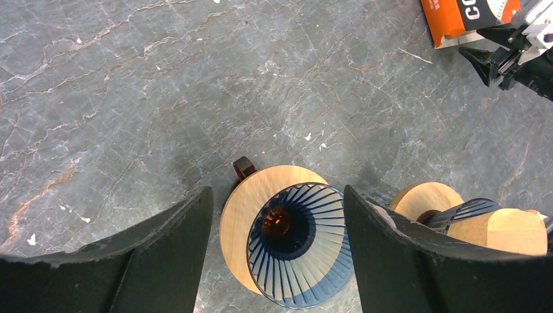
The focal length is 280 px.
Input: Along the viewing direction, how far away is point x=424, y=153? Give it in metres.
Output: 0.439
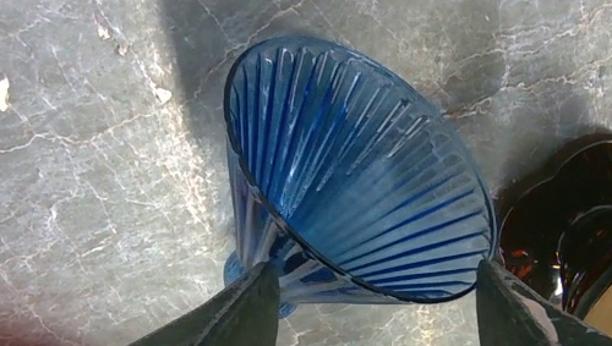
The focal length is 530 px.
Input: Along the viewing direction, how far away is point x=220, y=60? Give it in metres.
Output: 0.183
